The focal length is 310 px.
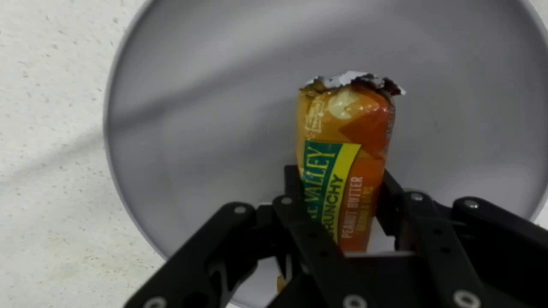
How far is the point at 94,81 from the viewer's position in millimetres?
194

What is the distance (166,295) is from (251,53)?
0.429 ft

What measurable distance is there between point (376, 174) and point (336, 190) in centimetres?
1.9

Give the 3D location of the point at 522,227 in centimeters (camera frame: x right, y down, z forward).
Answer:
(8.4, 2.6, 10.7)

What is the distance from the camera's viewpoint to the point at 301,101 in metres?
0.14

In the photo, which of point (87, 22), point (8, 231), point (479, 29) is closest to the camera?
point (479, 29)

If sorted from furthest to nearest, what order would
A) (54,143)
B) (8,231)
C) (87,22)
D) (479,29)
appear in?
(8,231), (54,143), (87,22), (479,29)

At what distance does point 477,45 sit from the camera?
0.16m

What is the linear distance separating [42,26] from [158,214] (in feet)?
0.45

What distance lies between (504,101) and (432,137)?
4.0 cm

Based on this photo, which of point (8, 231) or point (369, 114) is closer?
point (369, 114)

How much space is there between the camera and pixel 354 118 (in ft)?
0.41

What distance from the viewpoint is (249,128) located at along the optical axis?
19.3 centimetres

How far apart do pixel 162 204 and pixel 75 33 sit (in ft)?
0.39

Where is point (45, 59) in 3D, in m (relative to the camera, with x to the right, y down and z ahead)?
(-0.141, -0.055, 0.191)

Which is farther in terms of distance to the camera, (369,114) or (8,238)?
(8,238)

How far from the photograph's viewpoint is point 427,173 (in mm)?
195

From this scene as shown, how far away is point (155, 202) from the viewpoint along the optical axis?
0.22 m

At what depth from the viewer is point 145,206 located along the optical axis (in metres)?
0.22

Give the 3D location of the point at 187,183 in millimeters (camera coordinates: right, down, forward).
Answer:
(-62, 23, 216)

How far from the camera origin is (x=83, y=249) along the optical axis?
0.866 feet

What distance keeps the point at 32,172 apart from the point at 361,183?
0.779ft
